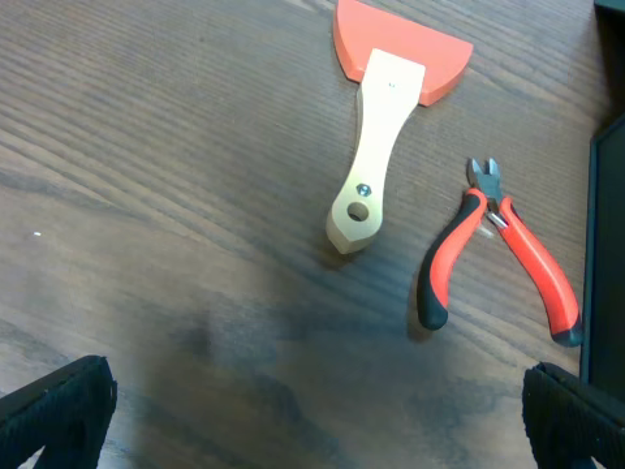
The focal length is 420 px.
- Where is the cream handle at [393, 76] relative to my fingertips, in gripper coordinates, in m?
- 0.042 m right, 0.048 m up and 0.187 m forward
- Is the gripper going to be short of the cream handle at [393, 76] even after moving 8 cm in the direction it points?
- Yes
